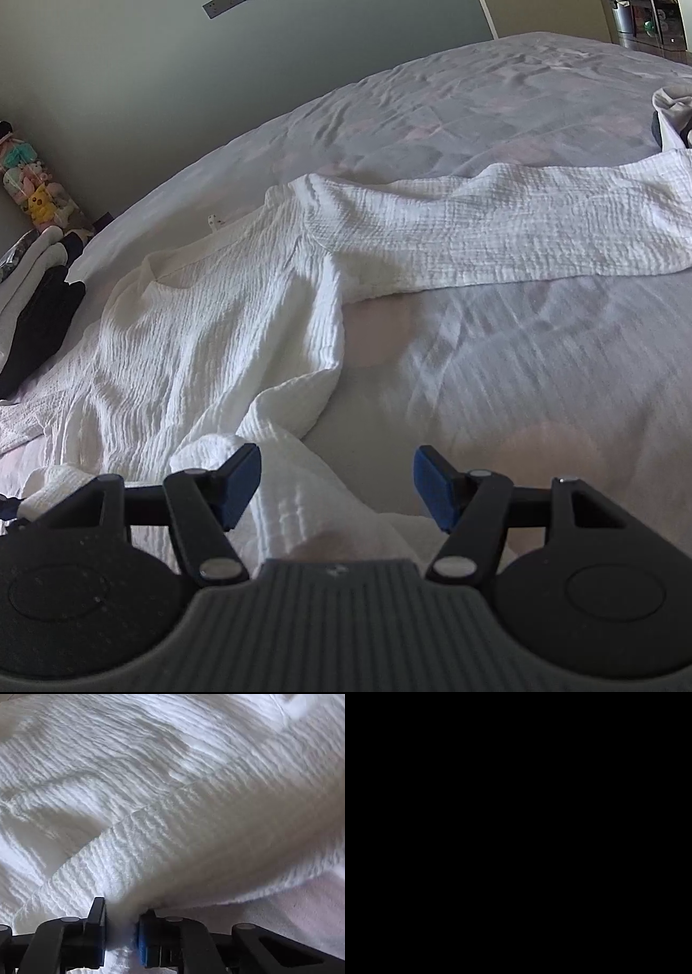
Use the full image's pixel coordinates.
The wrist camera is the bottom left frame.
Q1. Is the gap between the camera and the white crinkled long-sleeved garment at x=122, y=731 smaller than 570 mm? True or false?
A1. true

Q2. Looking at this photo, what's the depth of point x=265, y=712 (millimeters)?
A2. 244

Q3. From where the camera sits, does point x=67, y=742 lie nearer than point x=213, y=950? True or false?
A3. false

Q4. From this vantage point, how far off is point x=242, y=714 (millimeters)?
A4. 251

